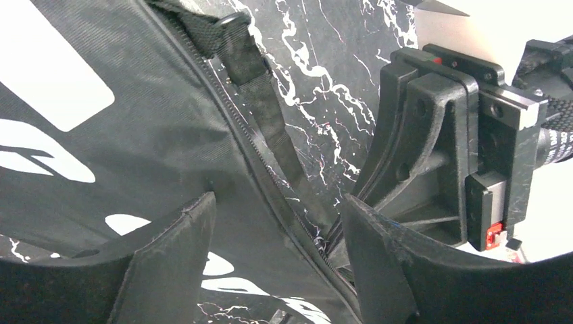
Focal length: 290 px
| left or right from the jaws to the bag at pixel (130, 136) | left |
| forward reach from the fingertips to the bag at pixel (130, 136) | 0.7 cm |
